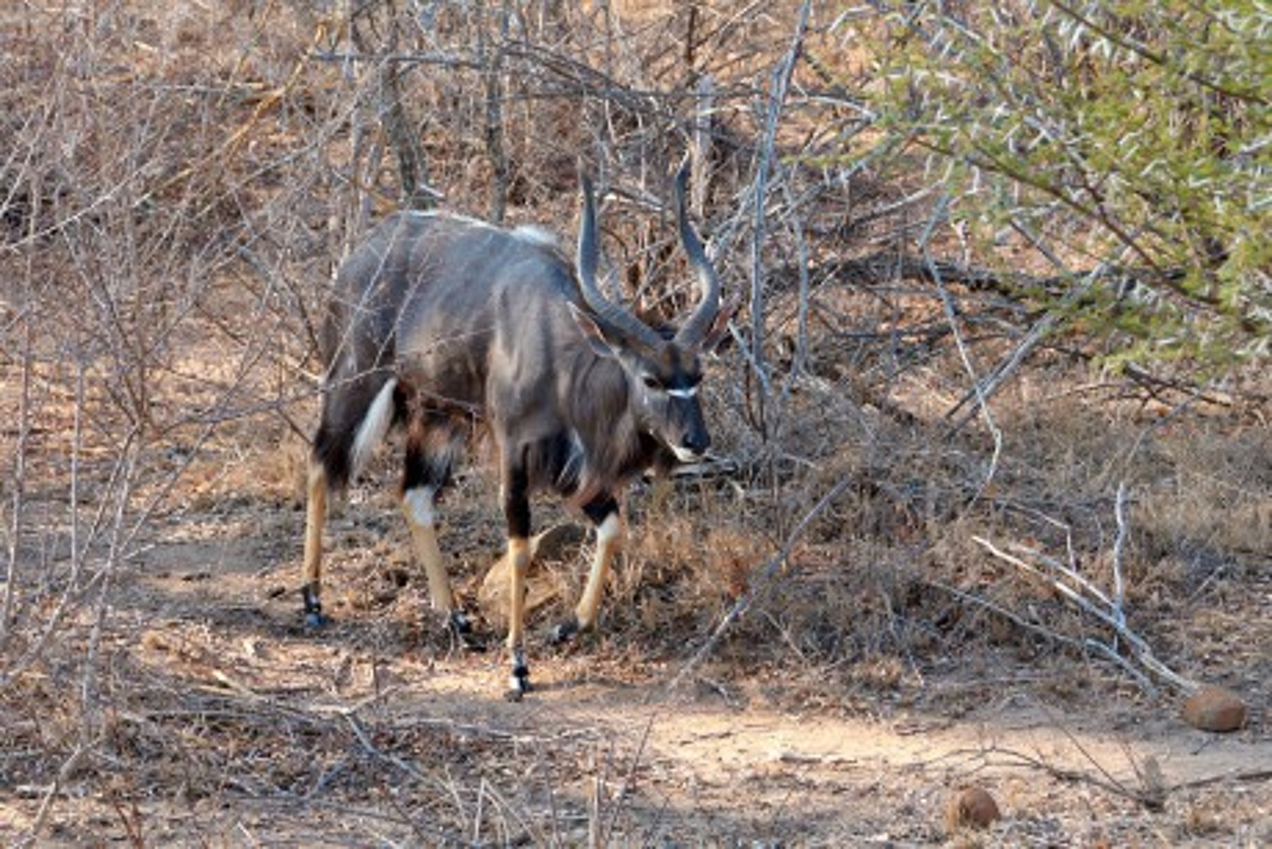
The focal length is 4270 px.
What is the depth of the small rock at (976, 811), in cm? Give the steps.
Edge pixels: (946, 812), (1000, 812)
Actual size ≈ 15.5 cm
Size in the image = 1000 − 946 = 54 px
Depth = focal length × actual size / size in the image = 4270 × 15.5 / 54 = 1225.6 cm
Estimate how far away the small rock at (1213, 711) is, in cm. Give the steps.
Edge pixels: (1181, 709), (1246, 709)
Actual size ≈ 20.9 cm
Size in the image = 1246 − 1181 = 65 px
Depth = focal length × actual size / size in the image = 4270 × 20.9 / 65 = 1373.0 cm
